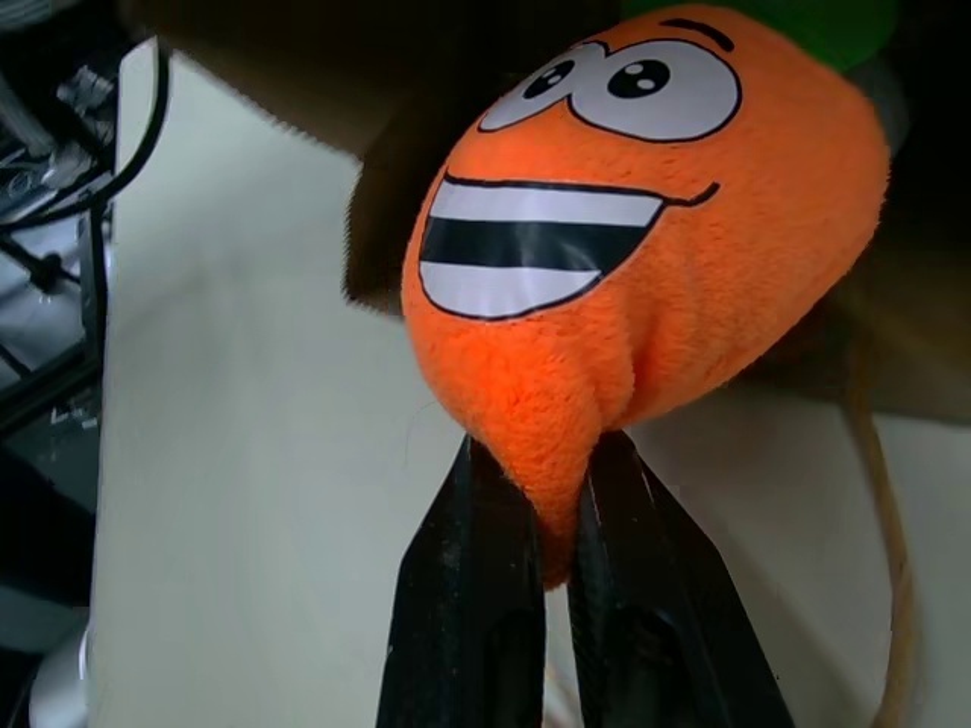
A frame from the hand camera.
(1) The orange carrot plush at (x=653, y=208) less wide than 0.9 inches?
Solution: no
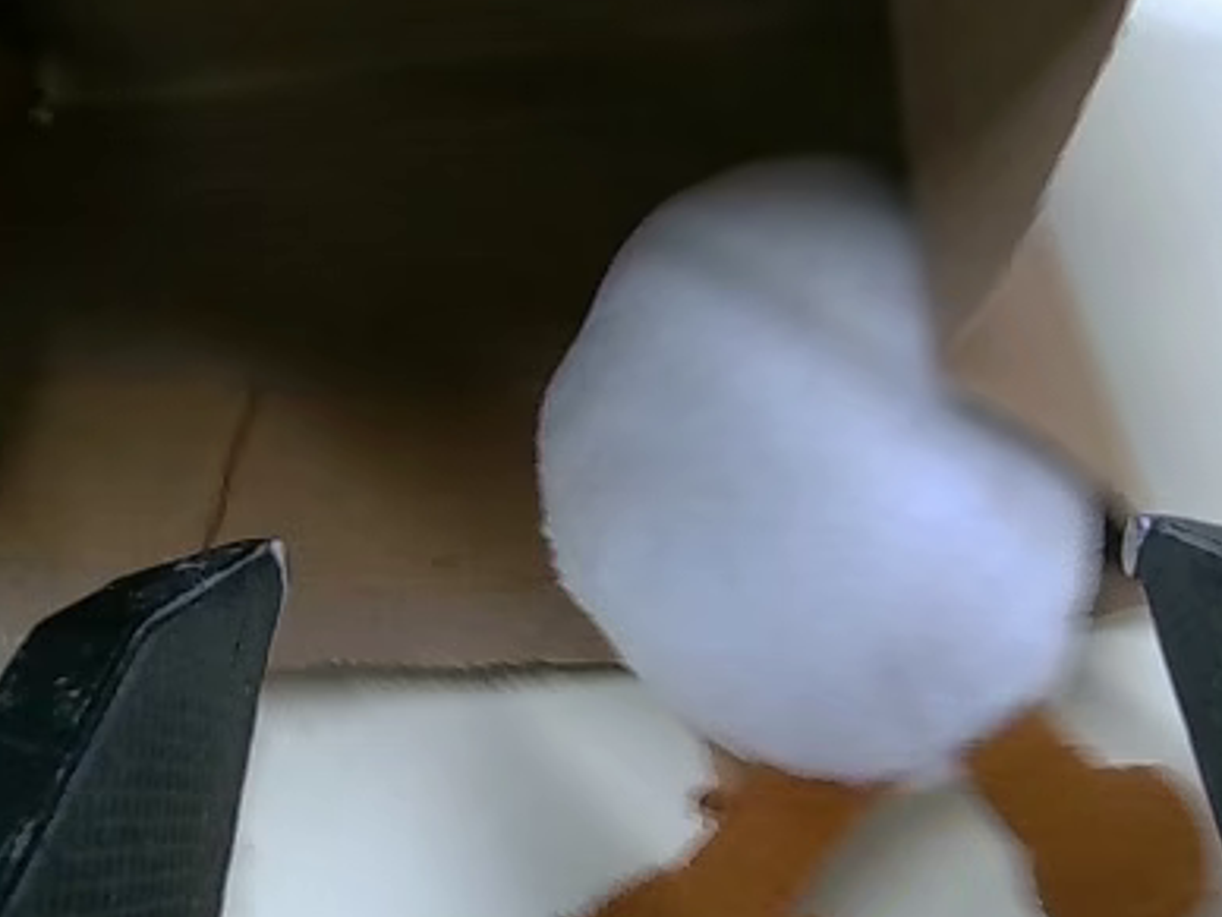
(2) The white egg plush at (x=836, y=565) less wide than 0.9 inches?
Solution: no
